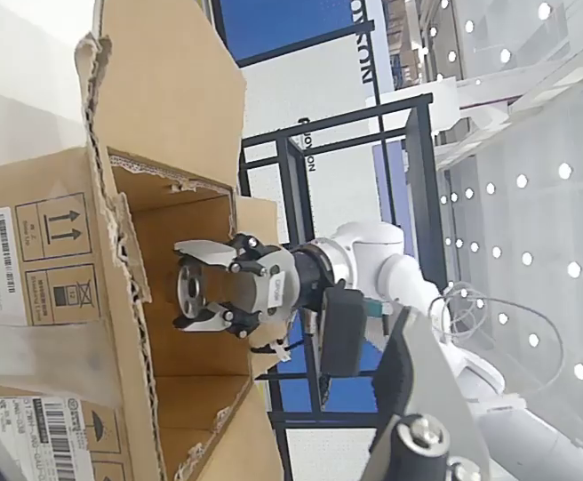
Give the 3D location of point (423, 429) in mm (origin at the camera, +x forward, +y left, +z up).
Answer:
(81, -24, -35)

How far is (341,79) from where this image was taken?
3.151 m

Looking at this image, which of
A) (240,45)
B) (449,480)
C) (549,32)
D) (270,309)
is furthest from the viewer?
(549,32)

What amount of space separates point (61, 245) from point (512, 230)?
21.704ft

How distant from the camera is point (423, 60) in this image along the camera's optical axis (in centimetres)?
565.3

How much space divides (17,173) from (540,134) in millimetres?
6292

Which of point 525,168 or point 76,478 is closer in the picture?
point 76,478

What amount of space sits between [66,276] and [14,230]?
4.3 cm

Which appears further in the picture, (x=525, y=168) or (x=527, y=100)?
(x=525, y=168)

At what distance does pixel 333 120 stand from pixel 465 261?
595.7 centimetres

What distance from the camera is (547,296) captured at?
5680 millimetres

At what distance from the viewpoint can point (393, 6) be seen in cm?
551.6

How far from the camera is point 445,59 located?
5.785 m

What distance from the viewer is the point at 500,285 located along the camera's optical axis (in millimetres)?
6357

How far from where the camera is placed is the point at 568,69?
4.577 meters

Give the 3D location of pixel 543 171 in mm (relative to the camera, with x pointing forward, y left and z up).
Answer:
(5642, -2861, 775)

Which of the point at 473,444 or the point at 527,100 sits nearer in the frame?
the point at 473,444

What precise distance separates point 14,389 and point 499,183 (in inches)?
266.31

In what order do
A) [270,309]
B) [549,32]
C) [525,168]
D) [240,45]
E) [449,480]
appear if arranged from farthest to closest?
[525,168] → [549,32] → [240,45] → [270,309] → [449,480]

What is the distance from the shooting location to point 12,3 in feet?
1.255

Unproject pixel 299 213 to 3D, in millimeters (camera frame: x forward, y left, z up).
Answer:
(1289, -22, 76)

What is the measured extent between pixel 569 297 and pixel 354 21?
409.8cm

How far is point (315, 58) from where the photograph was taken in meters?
3.180
